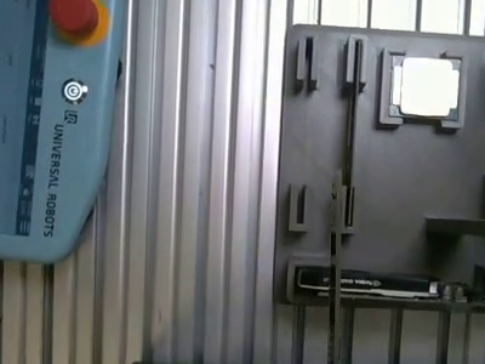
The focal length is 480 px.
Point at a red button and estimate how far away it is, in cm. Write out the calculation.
Position in the image: (72, 6)
Edges: (49, 11), (97, 11)
Size in pixels = 97 - 49 = 48 px
True size: about 3.0 cm
Distance from the camera = focal length * true size / size in pixels = 480 * 3.0 / 48 = 30.0 cm
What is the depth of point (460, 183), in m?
0.374
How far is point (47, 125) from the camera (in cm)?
33.0
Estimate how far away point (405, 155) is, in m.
0.371
